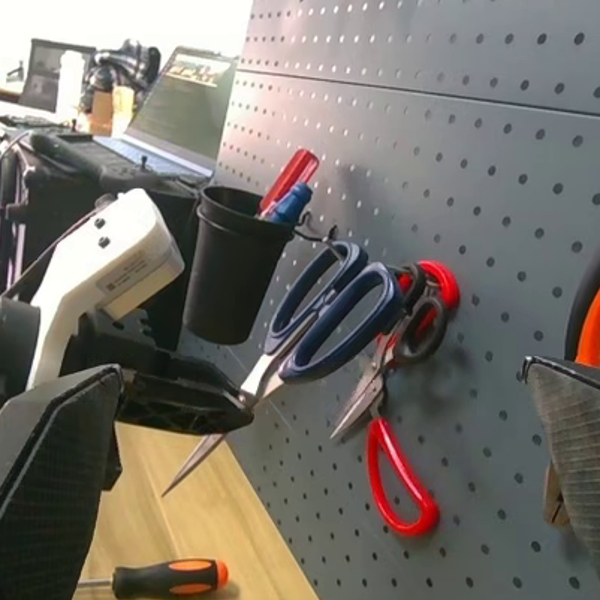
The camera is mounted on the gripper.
- Which piece, left or right, would the screwdriver at pixel (x=181, y=578) land in if the picture were sliced top to bottom at a point between the screwdriver at pixel (x=181, y=578) and the scissors at pixel (x=274, y=368)? Answer in JSON.
- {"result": "left"}
- Which image direction, left or right, takes a centred tool away from the screwdriver at pixel (x=181, y=578)? Answer in JSON.
- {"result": "right"}
- Which of the scissors at pixel (x=274, y=368) or the black cup at pixel (x=238, y=250) could the wrist camera touch with a shorter straight move? Answer in JSON.
- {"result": "the scissors"}
